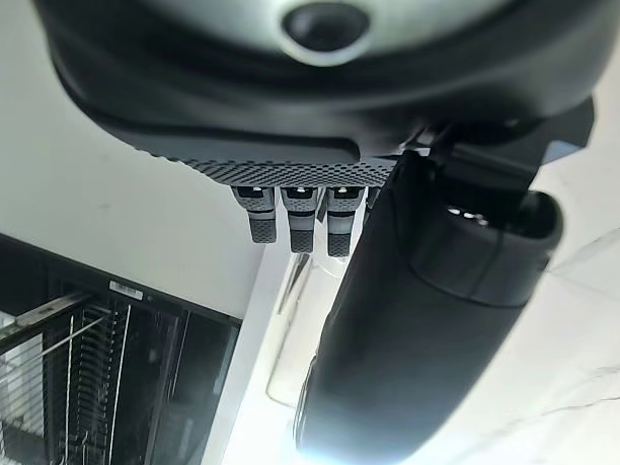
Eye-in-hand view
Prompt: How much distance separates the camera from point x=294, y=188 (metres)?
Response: 0.154 m

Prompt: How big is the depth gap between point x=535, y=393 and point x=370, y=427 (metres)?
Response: 0.623 m

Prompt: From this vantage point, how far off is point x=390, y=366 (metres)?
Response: 0.064 m

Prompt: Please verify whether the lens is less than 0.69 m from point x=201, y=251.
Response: Yes

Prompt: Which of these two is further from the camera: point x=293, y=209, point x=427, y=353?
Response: Point x=293, y=209

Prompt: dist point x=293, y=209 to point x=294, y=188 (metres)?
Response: 0.024 m

